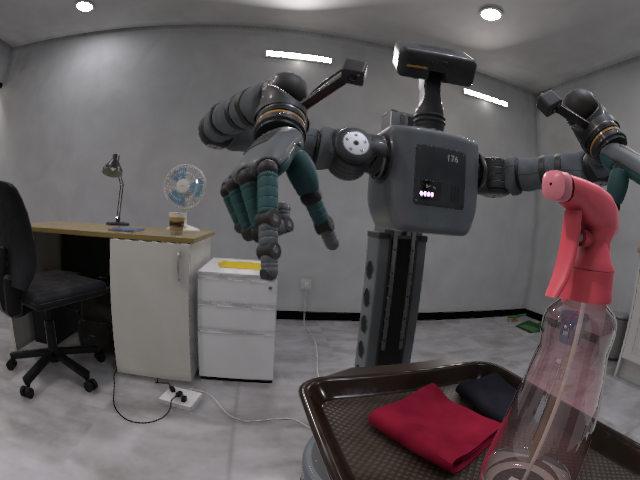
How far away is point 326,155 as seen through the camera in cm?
61.3

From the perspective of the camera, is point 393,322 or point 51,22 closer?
point 393,322

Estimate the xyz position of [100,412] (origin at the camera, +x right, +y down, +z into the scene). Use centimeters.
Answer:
(-94.6, 74.3, 106.0)

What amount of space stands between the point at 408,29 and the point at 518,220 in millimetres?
2237

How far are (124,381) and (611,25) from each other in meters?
4.002

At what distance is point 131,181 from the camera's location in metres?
2.455

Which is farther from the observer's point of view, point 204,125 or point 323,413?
point 204,125

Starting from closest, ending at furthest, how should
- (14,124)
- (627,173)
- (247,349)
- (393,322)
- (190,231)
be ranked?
(627,173) < (393,322) < (247,349) < (190,231) < (14,124)

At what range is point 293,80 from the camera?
0.370m

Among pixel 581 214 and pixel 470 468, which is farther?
pixel 470 468

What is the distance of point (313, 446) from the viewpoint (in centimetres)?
83.8

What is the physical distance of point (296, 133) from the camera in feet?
1.070

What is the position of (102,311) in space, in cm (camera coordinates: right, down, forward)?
(-129.7, 42.6, 163.5)

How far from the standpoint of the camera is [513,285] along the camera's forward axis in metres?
3.150

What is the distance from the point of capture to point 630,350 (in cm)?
140.1

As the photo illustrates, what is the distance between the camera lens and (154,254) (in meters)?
1.412

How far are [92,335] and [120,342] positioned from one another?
1.155 ft

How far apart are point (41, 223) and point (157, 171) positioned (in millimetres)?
1134

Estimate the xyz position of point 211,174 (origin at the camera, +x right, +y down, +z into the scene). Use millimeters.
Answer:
(-892, -538, 2570)

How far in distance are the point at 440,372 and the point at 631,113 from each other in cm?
316.5

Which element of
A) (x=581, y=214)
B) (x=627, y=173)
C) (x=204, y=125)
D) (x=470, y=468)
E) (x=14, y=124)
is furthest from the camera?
(x=14, y=124)

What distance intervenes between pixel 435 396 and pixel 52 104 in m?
3.619

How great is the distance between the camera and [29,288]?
104.5 centimetres
